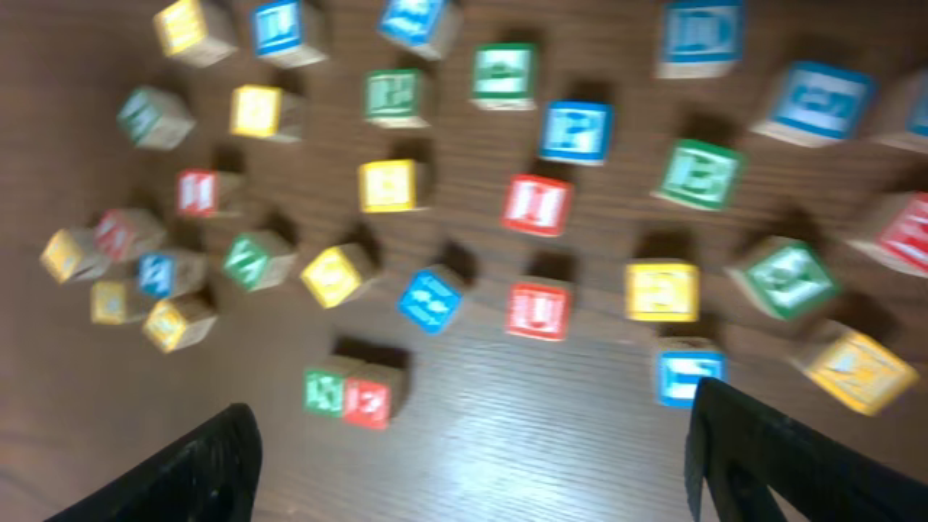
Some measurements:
Scanning this photo from top to bottom, which of the yellow block located at <661, 283> or the blue-framed block located at <577, 121> do you reach last? -> the yellow block
If the frame stays fixed, which way must the picture move to put the green-faced cube located at <703, 167> in the centre, left or right? -> left
If the photo were rotated a quarter turn counterclockwise, would the yellow block located at <661, 283> end up nearer the top or bottom? -> top
After rotating the image 180 degrees, would the blue-framed block located at <577, 121> be shown higher than the yellow block located at <661, 283>? -> no
